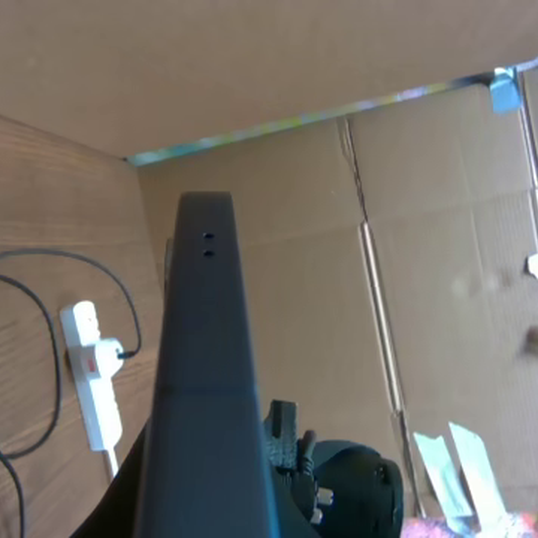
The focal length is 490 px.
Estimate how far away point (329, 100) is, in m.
0.829
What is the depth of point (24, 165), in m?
0.649
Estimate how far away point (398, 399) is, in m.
0.954
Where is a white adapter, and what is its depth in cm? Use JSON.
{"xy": [94, 351], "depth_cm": 64.2}
